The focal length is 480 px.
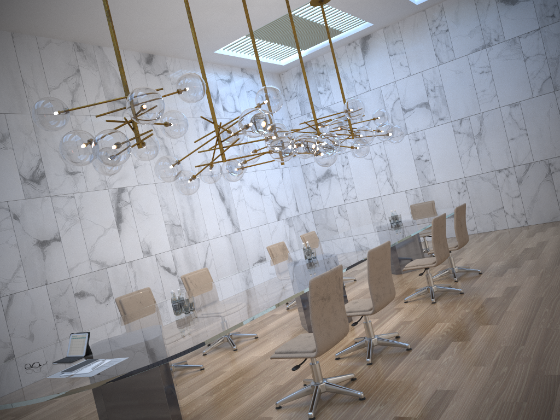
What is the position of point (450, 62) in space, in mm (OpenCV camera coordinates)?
(3648, -3167, 10384)

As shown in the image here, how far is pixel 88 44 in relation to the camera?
822 cm

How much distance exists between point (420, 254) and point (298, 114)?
5.92 metres

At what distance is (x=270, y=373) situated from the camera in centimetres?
469

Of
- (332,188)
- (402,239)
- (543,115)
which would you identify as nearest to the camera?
(402,239)

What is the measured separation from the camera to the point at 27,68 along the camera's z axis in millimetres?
7280

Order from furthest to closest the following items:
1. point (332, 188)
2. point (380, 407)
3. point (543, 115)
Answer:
point (332, 188), point (543, 115), point (380, 407)

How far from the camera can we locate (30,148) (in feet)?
23.2

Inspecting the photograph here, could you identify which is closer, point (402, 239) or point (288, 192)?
point (402, 239)

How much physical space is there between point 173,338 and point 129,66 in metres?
6.84

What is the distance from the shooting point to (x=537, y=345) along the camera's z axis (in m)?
3.86

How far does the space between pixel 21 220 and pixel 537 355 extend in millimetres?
6451

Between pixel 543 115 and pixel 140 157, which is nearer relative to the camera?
pixel 140 157

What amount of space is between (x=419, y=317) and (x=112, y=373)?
3606mm

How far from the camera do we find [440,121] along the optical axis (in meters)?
10.7

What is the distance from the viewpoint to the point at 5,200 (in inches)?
262

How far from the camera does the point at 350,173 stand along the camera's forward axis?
12079 mm

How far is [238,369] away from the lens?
5064mm

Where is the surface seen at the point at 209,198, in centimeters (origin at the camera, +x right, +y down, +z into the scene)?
(-144, -23, 985)

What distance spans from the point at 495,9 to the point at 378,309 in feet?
26.5

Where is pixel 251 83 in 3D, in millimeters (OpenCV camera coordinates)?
(-697, -3059, 11769)

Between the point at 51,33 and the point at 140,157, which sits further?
the point at 51,33

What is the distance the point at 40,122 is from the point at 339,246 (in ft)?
13.4
